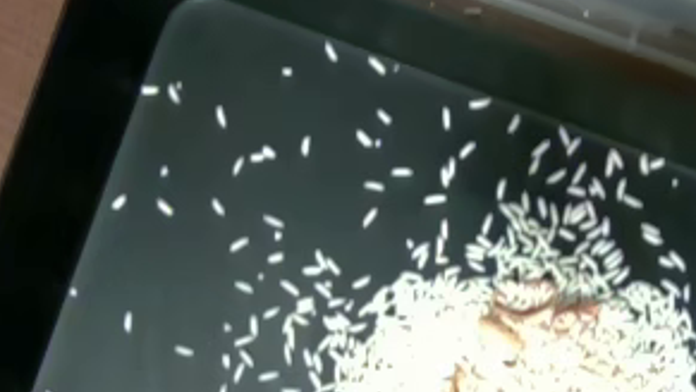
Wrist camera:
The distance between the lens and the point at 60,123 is 247 mm.
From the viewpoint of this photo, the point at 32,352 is 266 mm away.
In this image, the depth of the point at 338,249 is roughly 257 mm.
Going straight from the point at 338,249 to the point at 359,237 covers 8 mm.
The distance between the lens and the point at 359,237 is 256 mm.
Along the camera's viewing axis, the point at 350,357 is 253 mm out.
